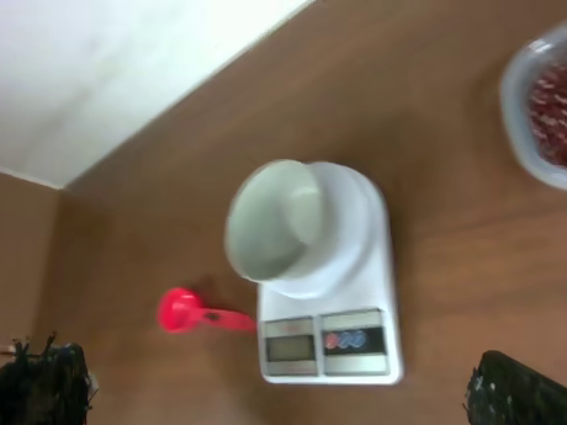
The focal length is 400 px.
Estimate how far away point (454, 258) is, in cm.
34.3
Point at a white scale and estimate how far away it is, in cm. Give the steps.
Pixel: (328, 309)
Edge pixels: (330, 164), (330, 383)
Apparent span = 383 - 164 = 219 px
True span ~ 21.2 cm
Depth = focal length * true span / apparent span = 400 * 21.2 / 219 = 38.7 cm
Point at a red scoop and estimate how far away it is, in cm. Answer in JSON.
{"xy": [183, 313], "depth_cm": 53.5}
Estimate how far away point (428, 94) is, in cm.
40.9
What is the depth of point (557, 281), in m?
0.289
